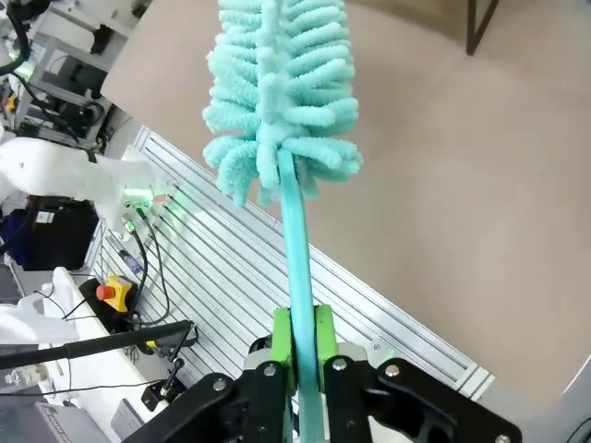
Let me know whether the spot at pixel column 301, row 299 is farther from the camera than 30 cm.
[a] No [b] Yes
a
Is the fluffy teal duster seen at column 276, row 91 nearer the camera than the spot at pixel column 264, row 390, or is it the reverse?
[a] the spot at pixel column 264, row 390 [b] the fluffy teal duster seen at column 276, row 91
a
